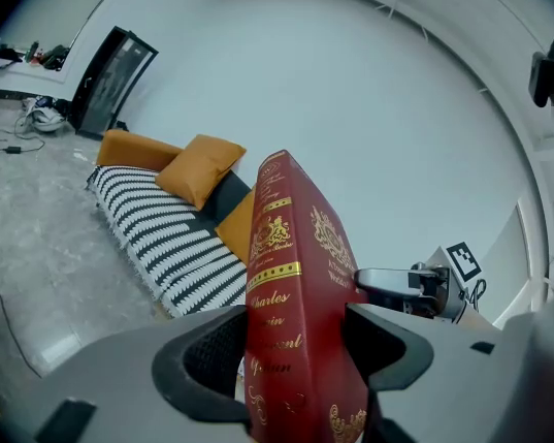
<question>I wonder if the spot at pixel (x=375, y=215) is further away from the camera than the spot at pixel (x=271, y=206).</question>
<answer>Yes</answer>
<question>Please report the distance between the lens and the spot at pixel (x=385, y=256).</question>
<answer>Around 881 millimeters</answer>
<question>Out of the spot at pixel (x=417, y=192) and the spot at pixel (x=280, y=91), which is closer in?</question>
<answer>The spot at pixel (x=417, y=192)</answer>
<question>Straight-line distance, the spot at pixel (x=385, y=256) to the spot at pixel (x=375, y=215)?</question>
<answer>Around 297 millimeters</answer>
<question>How far back from the lens is the spot at pixel (x=386, y=197)?</question>
<answer>Around 837 millimeters</answer>
<question>Find the distance between the spot at pixel (x=353, y=154) and the camera.</question>
<answer>Around 860 millimeters</answer>
